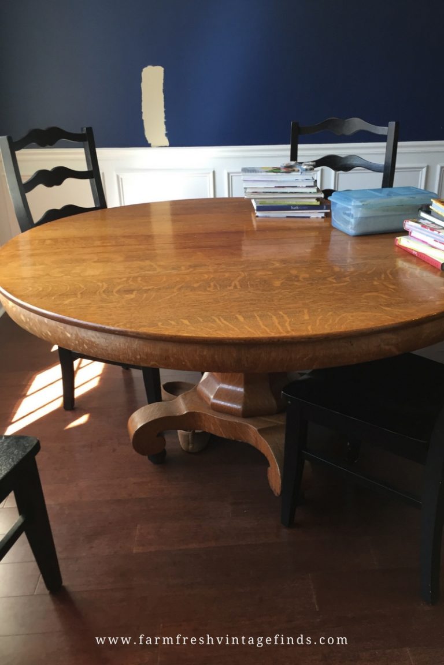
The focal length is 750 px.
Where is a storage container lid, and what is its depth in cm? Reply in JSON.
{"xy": [382, 196], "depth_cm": 227.5}
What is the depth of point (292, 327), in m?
1.702
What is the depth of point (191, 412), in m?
2.505
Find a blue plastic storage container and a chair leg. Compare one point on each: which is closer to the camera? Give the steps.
Blue plastic storage container: pixel (375, 208), depth: about 226.0 cm
Chair leg: pixel (38, 524), depth: about 201.3 cm
Depths: 201.3 < 226.0
Answer: chair leg
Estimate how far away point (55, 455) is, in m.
2.720
